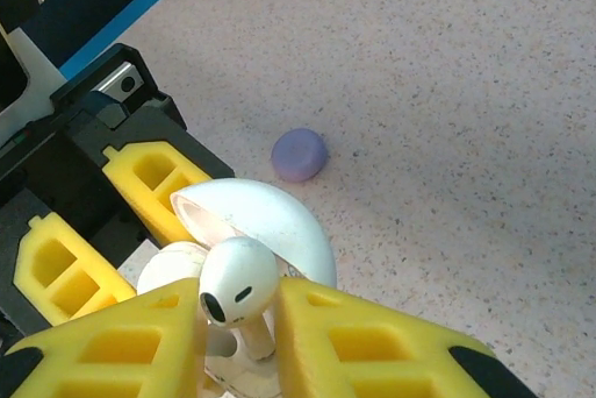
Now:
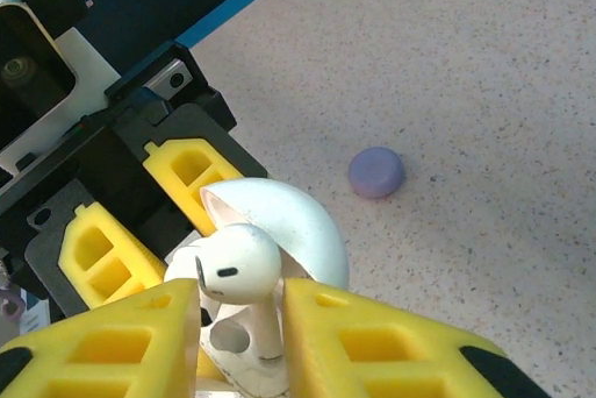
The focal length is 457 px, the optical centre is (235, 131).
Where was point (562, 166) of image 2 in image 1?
[474, 126]
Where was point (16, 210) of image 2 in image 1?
moved
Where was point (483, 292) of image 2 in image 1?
[414, 261]
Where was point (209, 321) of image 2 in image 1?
moved
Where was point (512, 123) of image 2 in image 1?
[424, 90]
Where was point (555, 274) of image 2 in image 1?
[478, 232]
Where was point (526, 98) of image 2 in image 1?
[435, 63]
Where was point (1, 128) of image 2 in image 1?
moved
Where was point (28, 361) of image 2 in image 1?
on the gripper
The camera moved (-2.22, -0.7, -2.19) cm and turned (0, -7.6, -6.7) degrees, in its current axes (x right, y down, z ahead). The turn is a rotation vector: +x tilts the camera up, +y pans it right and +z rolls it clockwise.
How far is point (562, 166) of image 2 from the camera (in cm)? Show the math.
Same point in image 1: (474, 126)
Lens distortion: small
Corrected for the turn = (474, 126) rotated by (0, 7.6, 6.7) degrees = (556, 160)
Disparity in x = 556 - 562 = -6 px, too small to triangulate
Depth ≈ 34.9 cm
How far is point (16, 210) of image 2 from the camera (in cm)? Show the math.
Same point in image 1: it moved, so can't triangulate
Depth ≈ 14.6 cm
